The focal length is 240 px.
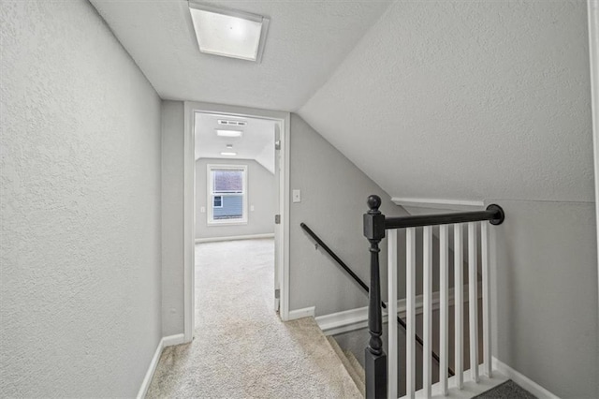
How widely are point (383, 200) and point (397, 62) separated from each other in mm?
1630

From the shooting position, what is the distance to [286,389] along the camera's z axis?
4.91ft

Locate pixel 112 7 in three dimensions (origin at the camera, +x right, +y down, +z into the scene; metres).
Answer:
(-0.74, -0.76, 0.95)

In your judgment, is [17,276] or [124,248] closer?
[17,276]

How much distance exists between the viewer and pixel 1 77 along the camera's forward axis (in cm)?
57

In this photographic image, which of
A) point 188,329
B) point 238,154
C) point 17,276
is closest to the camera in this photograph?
point 17,276

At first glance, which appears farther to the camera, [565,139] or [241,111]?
[241,111]

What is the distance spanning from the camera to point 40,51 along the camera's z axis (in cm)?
68

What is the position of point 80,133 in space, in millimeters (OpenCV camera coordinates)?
(-800, -241, 872)

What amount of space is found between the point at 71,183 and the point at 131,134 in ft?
1.85

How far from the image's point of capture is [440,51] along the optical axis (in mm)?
1005

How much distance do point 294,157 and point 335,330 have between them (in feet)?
5.55

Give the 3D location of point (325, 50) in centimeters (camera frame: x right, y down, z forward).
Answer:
(13, -76, 122)

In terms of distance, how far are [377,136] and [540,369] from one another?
1706 mm

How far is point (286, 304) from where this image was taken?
7.14 ft

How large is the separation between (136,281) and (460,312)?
1841 millimetres

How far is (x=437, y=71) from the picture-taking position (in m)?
1.09

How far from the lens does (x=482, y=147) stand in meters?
1.29

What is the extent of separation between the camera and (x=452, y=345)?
7.94ft

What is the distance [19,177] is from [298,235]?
180cm

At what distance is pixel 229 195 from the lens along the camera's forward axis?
6254 mm

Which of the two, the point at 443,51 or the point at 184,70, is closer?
the point at 443,51

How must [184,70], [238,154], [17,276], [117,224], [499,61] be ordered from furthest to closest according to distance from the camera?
1. [238,154]
2. [184,70]
3. [117,224]
4. [499,61]
5. [17,276]
